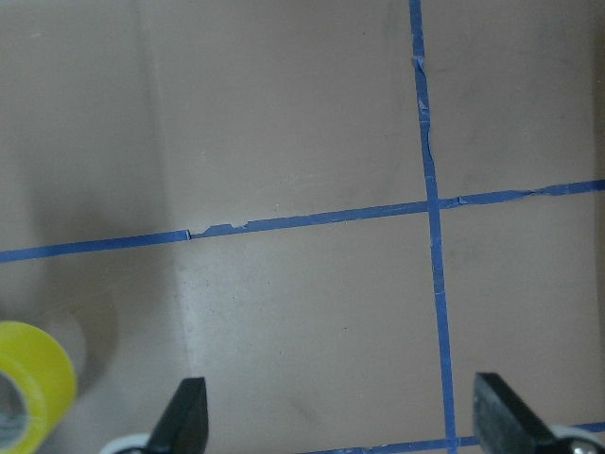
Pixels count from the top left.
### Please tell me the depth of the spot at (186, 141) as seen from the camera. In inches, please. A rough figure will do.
around 16 inches

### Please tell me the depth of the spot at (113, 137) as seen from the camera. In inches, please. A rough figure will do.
around 16 inches

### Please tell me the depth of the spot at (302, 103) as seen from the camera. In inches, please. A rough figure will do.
around 16 inches

